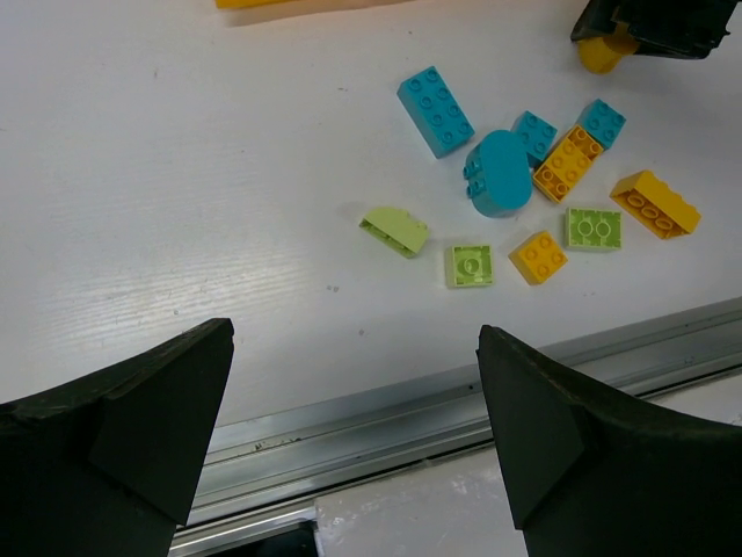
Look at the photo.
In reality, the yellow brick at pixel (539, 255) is 0.04 meters wide.
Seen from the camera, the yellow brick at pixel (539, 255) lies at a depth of 0.36 meters.
